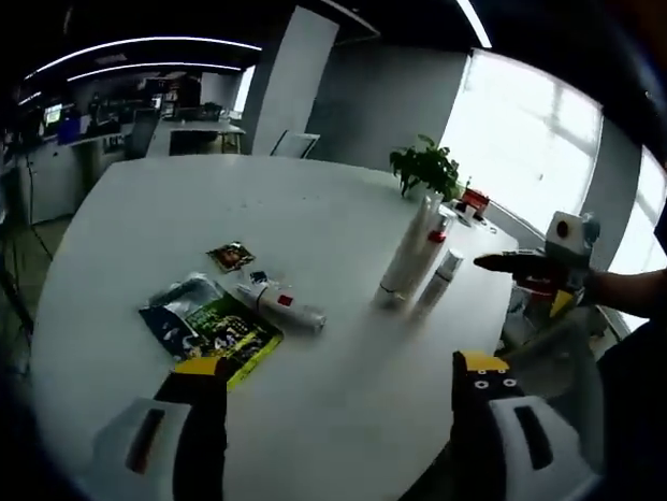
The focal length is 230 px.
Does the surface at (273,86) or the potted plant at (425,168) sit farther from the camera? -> The surface at (273,86)
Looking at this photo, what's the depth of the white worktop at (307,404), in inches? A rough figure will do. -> ~7 in
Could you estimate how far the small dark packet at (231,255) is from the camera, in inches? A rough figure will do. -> ~13 in
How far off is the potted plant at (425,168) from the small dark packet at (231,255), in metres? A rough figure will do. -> ~0.94 m
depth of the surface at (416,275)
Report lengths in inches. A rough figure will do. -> ~14 in
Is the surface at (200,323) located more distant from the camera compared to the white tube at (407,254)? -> No
